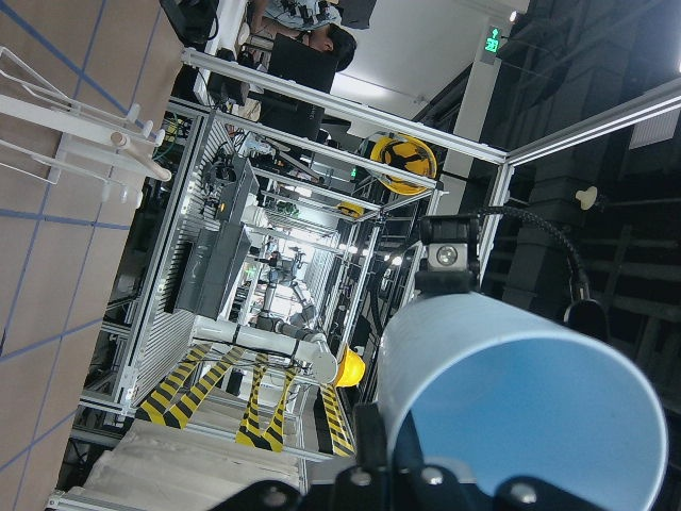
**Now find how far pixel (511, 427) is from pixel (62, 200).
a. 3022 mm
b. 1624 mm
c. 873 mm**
c.

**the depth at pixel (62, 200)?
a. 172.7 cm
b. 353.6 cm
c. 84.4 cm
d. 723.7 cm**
c.

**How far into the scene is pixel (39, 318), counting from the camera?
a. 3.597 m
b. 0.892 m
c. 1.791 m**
b.

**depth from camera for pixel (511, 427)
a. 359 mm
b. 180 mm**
b.

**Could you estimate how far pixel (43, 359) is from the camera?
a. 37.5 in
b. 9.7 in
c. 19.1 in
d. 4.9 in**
a.

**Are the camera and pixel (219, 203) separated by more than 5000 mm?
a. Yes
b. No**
b.

